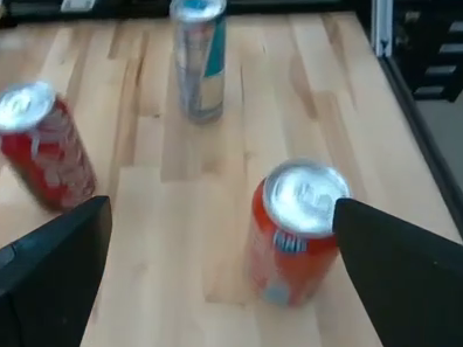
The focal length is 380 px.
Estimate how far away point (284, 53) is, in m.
0.52
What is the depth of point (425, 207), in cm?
35.7
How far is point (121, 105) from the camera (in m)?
0.47
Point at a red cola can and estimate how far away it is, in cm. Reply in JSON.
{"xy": [28, 113], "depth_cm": 28.9}
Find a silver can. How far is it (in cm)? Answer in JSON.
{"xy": [198, 8], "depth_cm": 35.2}
